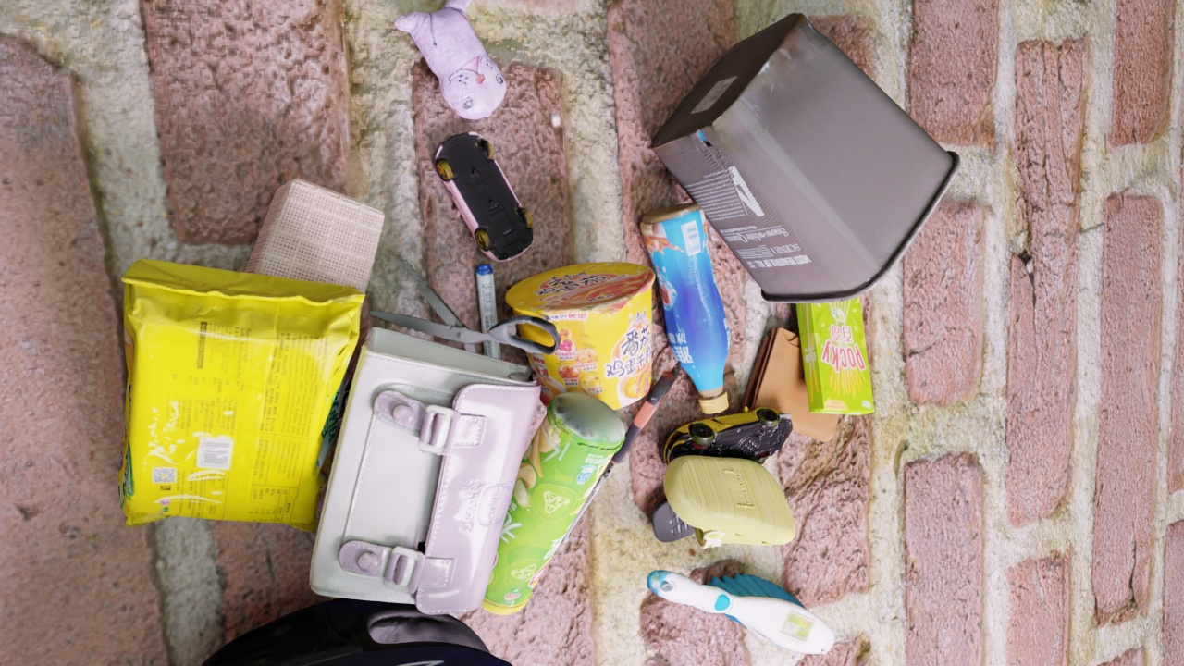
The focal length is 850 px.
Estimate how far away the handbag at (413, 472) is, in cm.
66.8
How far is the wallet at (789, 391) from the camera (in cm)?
97.8
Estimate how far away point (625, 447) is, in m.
0.83
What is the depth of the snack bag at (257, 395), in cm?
63.3
